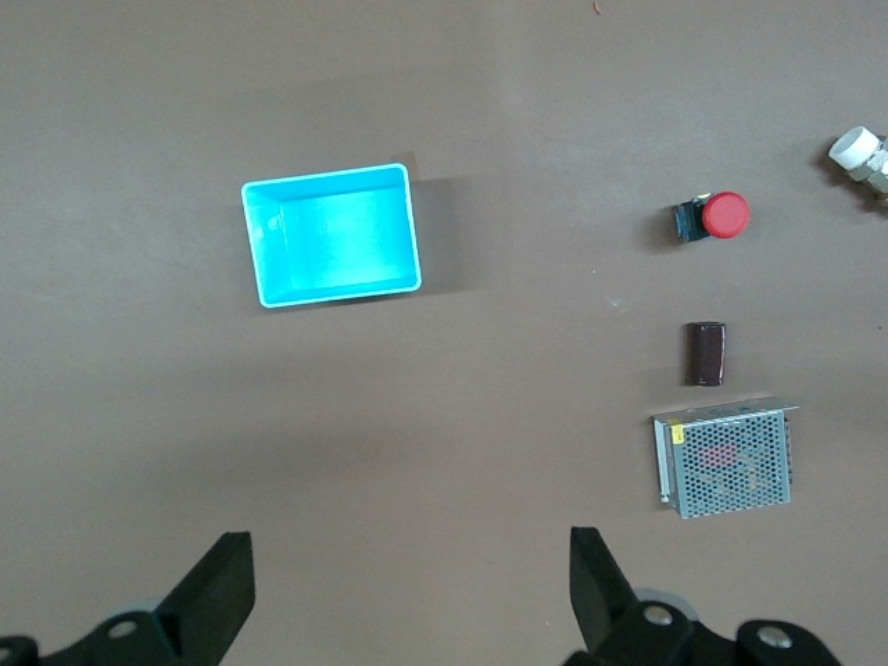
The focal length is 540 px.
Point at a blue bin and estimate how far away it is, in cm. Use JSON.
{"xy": [330, 235], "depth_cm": 53.2}
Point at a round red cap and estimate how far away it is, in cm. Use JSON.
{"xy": [726, 211], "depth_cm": 45.2}
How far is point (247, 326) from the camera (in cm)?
54.9
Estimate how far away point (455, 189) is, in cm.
52.5
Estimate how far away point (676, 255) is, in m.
0.532
